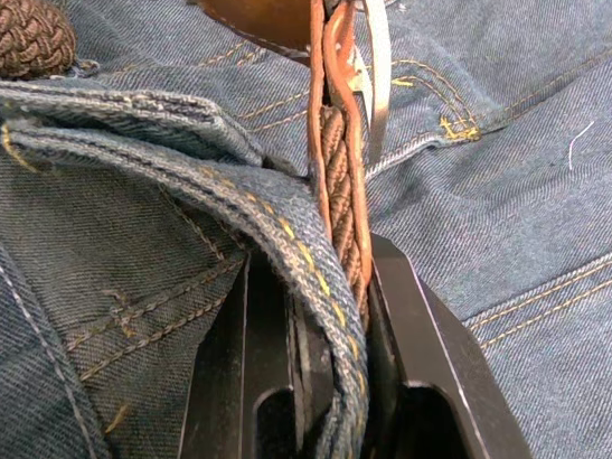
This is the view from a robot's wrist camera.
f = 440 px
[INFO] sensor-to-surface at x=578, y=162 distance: 150 millimetres
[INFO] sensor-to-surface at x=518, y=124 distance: 157 millimetres
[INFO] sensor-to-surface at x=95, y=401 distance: 83 millimetres
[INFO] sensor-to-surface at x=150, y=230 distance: 103 millimetres
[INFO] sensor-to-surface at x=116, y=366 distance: 87 millimetres
